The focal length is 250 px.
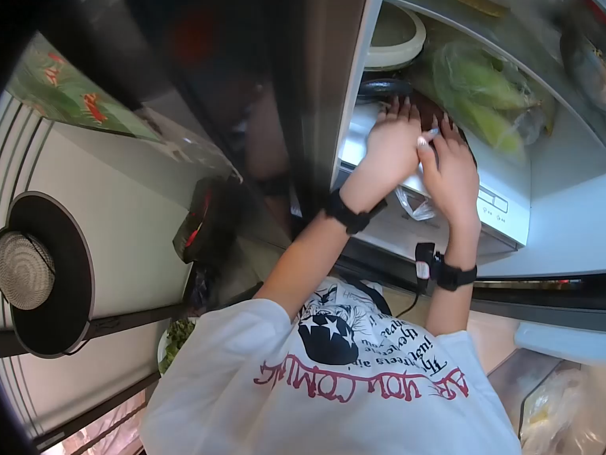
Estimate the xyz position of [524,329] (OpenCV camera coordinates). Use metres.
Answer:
(0.336, 0.157, 0.236)

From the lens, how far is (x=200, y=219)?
3.084ft

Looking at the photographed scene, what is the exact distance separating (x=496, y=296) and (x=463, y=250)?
16.5 centimetres

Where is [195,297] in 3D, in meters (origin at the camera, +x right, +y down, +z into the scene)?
(-0.568, 0.343, 1.143)

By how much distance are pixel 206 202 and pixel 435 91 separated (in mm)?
862

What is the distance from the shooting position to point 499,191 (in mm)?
306

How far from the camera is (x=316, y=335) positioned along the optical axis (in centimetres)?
26.2

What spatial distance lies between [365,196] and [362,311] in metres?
0.172

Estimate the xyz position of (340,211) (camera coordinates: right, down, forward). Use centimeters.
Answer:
(4.4, -1.9, 28.6)

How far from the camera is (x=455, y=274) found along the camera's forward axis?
278 millimetres

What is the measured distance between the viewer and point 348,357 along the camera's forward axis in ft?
0.823

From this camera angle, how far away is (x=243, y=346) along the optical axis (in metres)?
0.219

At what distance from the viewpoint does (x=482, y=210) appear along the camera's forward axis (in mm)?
302

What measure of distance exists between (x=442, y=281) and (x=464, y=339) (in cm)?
9.5

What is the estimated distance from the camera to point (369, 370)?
0.225 meters

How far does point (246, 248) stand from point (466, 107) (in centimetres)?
117.6

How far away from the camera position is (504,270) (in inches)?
14.04
